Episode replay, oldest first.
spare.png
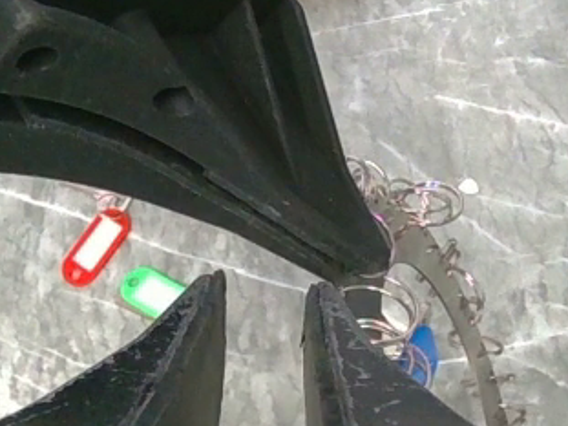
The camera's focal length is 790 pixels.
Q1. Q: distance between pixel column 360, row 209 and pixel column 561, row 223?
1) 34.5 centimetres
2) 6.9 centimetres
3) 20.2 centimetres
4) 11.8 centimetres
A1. 3)

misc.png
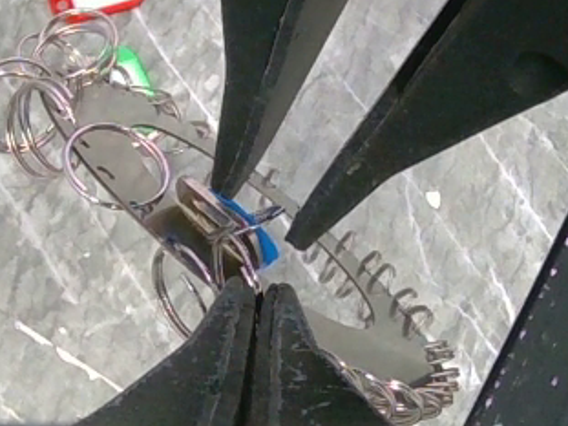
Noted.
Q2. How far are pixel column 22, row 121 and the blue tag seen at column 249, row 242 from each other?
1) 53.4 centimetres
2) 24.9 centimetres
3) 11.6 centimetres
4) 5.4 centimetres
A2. 2)

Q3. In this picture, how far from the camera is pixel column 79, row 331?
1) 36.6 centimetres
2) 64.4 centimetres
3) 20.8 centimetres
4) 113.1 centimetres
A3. 1)

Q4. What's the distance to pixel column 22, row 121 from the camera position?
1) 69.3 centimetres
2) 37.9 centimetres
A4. 2)

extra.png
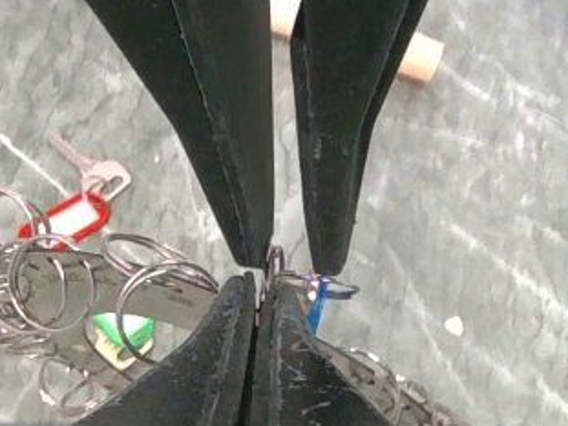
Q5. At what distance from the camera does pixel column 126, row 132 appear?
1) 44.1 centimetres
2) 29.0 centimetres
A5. 1)

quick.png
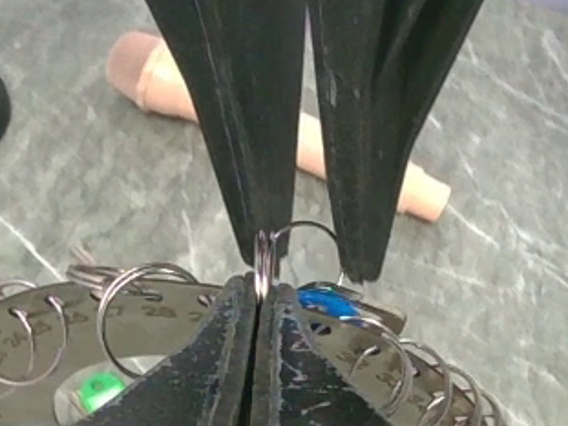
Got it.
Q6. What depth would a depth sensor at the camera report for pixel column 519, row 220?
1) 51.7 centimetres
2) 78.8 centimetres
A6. 1)

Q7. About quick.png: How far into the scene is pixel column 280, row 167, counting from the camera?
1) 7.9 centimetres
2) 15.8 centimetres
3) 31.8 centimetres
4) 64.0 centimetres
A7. 2)

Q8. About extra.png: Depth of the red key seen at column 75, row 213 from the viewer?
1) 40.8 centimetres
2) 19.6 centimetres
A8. 1)

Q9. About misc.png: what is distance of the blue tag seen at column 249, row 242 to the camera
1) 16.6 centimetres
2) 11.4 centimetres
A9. 1)

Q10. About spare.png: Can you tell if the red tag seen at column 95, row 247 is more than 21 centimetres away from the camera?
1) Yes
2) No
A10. 1)

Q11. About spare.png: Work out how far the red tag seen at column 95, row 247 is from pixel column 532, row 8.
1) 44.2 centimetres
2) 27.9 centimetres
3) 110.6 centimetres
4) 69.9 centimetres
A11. 2)

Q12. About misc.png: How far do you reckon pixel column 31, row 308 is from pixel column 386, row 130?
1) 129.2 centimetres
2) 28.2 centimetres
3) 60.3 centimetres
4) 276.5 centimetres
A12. 2)

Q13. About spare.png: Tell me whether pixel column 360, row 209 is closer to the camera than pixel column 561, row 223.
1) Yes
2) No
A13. 1)

